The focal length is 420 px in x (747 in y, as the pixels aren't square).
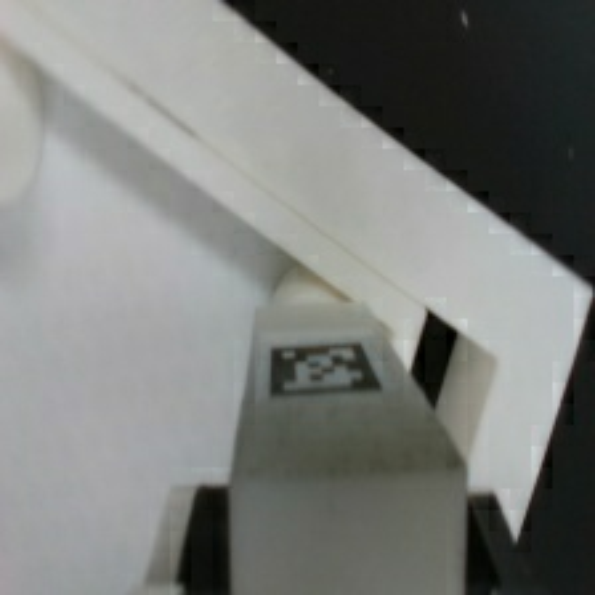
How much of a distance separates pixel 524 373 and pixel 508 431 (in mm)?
10

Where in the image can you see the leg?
(330, 439)

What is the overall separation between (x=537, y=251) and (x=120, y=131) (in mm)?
128

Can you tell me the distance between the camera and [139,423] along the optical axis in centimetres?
15.3

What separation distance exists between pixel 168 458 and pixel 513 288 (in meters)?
0.12

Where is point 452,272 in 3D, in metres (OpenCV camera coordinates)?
(0.041, -0.003, 0.115)

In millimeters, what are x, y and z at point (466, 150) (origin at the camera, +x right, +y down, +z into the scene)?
(54, -26, 137)

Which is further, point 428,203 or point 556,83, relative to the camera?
point 556,83

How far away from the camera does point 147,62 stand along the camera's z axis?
0.11 meters

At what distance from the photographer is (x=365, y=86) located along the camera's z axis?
136mm

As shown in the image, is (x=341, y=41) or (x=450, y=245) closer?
(x=450, y=245)

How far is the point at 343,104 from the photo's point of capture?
110 mm

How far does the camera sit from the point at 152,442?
15.3 centimetres

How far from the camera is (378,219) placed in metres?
0.11

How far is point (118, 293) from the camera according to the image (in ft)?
0.48

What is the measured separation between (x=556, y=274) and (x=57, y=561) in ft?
0.59

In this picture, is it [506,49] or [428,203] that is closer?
[428,203]

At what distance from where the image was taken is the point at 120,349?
0.489 feet
